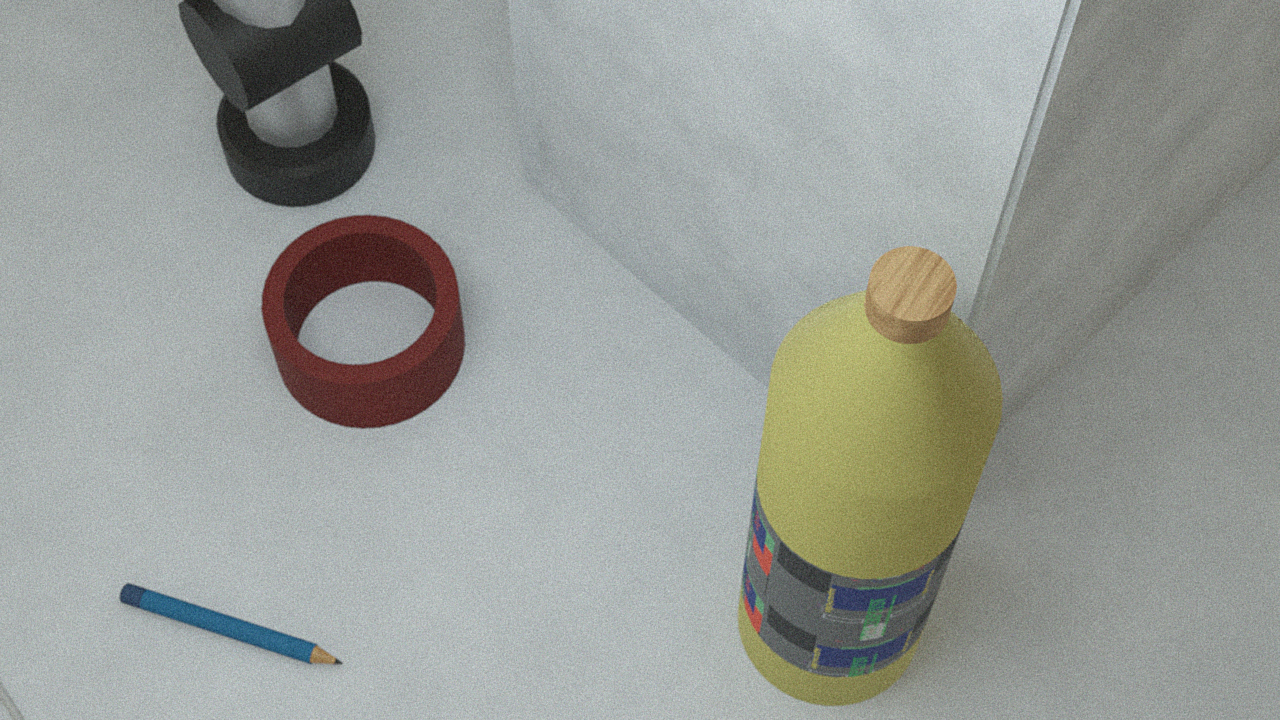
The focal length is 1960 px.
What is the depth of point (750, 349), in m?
0.984
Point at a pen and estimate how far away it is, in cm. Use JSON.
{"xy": [225, 625], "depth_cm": 92.6}
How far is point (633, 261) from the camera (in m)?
1.022
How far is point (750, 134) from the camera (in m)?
0.839
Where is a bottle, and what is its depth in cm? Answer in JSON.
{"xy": [864, 481], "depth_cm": 71.3}
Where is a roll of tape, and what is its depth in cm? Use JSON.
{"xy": [346, 265], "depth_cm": 101.1}
